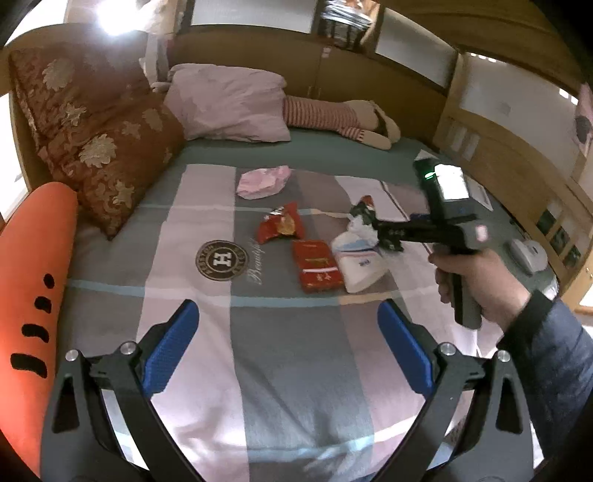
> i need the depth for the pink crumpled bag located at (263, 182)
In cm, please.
Approximately 45.8 cm
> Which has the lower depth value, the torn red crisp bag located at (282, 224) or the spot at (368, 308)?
The spot at (368, 308)
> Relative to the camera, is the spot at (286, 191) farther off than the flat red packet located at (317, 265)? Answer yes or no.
Yes
